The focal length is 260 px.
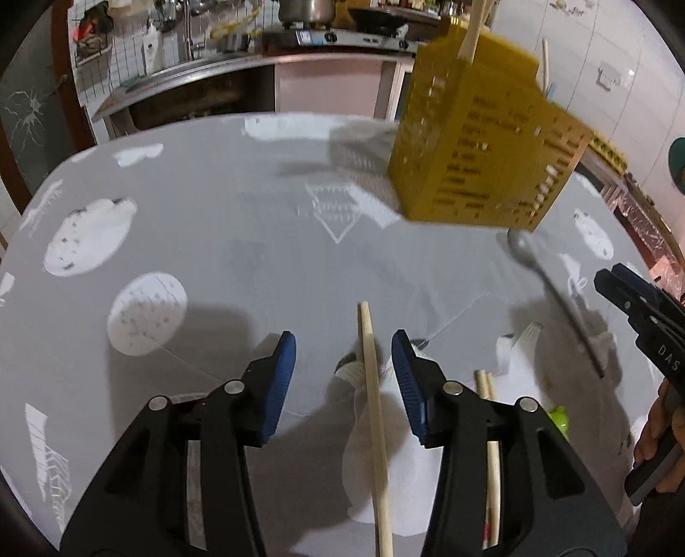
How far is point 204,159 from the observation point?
8.52 inches

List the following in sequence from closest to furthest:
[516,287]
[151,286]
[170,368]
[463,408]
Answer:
[463,408] < [170,368] < [151,286] < [516,287]

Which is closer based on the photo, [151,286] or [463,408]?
[463,408]

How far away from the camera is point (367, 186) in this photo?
214 mm

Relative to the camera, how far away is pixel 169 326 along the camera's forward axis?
0.412ft

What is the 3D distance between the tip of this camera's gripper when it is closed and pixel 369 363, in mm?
19

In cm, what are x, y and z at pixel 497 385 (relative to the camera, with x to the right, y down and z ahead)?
(9.1, 6.7, 12.7)

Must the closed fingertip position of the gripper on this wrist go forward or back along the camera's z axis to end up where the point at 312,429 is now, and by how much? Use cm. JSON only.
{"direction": "back", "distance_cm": 2.2}

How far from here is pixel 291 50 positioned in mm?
709

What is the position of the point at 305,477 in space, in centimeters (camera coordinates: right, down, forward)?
(-1.7, 9.4, 9.4)

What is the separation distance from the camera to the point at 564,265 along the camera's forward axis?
7.75 inches

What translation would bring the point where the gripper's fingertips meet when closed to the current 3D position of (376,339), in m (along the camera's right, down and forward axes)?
(0.019, 0.001, 0.009)

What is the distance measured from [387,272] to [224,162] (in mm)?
179

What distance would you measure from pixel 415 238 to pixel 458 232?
42 millimetres

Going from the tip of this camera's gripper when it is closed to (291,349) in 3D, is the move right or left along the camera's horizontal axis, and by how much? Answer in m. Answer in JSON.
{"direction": "left", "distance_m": 0.022}

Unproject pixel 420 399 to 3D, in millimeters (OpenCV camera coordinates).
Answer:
(25, 41, 76)

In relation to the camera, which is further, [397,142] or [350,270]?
[397,142]

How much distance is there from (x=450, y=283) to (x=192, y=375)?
0.165 meters

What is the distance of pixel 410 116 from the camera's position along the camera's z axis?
0.176 metres

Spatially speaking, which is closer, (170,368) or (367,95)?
(170,368)

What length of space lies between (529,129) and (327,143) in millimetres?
189

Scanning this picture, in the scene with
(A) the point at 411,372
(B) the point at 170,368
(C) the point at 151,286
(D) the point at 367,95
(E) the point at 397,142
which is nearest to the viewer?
(A) the point at 411,372

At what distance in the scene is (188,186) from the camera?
0.193 meters

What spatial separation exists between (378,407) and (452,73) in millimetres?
189

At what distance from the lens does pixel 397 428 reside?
113 millimetres

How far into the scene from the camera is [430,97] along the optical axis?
14.2 centimetres

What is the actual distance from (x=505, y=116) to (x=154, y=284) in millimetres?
249
